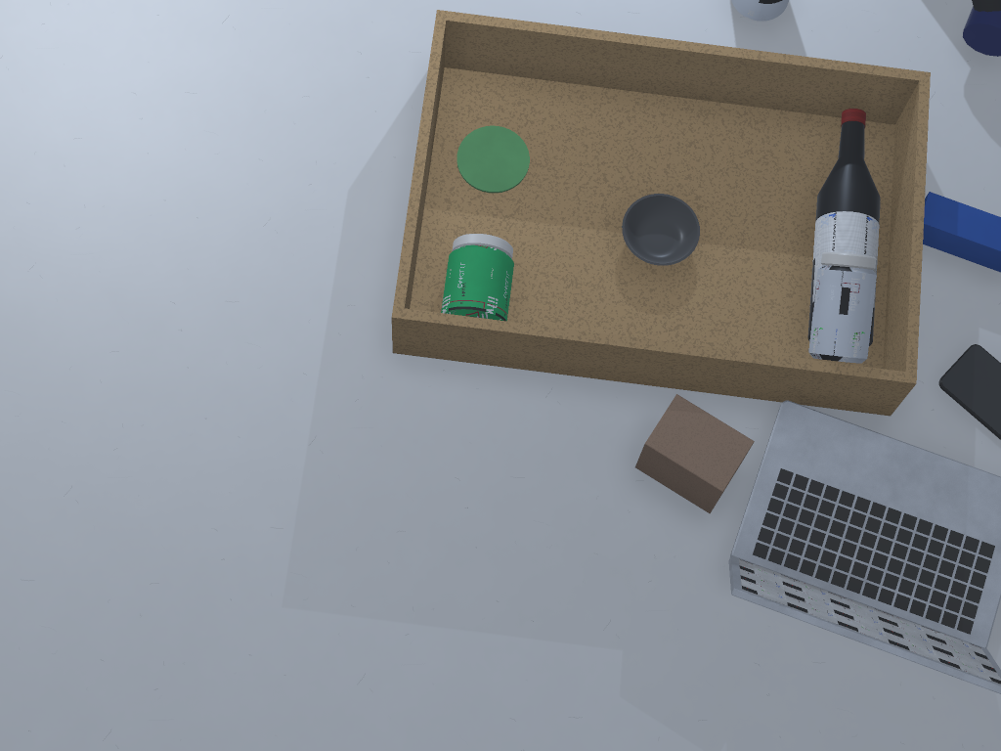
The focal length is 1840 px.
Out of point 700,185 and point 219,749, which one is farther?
point 700,185

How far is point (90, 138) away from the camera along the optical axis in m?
2.271

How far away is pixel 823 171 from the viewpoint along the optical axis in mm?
2299

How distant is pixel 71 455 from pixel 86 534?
0.097 m

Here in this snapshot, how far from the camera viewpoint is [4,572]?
2.090 meters

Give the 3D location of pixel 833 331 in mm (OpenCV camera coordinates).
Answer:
(378, -49, 2087)

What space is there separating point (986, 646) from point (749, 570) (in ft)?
0.965

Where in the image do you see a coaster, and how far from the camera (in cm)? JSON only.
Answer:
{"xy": [493, 159], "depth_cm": 227.9}

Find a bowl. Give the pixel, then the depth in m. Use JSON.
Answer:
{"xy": [661, 229], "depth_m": 2.259}

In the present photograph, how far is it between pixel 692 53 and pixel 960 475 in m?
0.596

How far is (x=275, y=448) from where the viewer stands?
7.061ft

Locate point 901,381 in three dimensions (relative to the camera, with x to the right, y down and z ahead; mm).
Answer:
(455, 7, 2087)

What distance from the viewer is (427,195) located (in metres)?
2.264

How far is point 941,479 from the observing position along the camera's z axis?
2164mm

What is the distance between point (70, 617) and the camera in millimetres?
2077

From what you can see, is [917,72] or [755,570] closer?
[755,570]

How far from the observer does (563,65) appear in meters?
2.281

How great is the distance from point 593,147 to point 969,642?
74.9 cm
